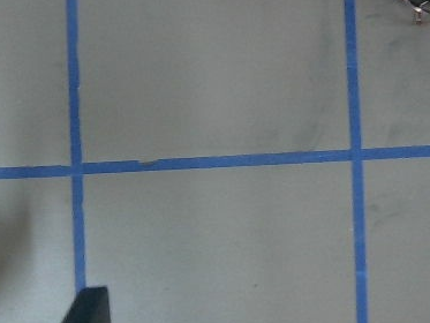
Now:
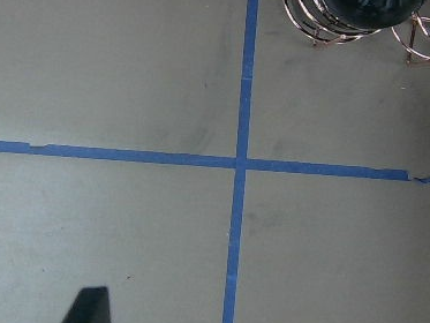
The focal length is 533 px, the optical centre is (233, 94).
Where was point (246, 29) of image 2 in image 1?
[344, 16]
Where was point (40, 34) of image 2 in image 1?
[136, 47]
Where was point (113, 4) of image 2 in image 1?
[206, 7]
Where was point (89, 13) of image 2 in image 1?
[182, 20]
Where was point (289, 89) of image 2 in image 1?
[397, 72]
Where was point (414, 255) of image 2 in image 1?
out of view
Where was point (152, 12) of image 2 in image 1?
[247, 10]
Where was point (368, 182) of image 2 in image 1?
out of view
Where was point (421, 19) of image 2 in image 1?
out of view
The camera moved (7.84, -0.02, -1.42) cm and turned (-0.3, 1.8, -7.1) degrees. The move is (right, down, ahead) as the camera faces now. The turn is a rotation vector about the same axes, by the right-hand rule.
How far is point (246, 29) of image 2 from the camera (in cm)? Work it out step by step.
Same point in image 1: (344, 16)
Lens distortion: small
Without the rotation = (344, 16) rotated by (0.3, -1.8, 7.1) degrees = (336, 27)
Disparity in x = 336 − 246 = 90 px
Pixels from centre = 336 − 233 = 103 px
Depth = (focal length × move right − pixels from centre × move ahead) ÷ disparity = (533 × 7.84 − 103 × (-1.42)) ÷ 90 = (4178.72 − (-146.26)) ÷ 90 = 4324.98 ÷ 90 = 48.1 cm
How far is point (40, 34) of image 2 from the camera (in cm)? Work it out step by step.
Same point in image 1: (136, 47)
Lens distortion: small
Without the rotation = (136, 47) rotated by (0.3, -1.8, 7.1) degrees = (125, 31)
Disparity in x = 125 − 40 = 85 px
Pixels from centre = 125 − 233 = -108 px
Depth = (focal length × move right − pixels from centre × move ahead) ÷ disparity = (533 × 7.84 − (-108) × (-1.42)) ÷ 85 = (4178.72 − 153.36) ÷ 85 = 4025.36 ÷ 85 = 47.4 cm
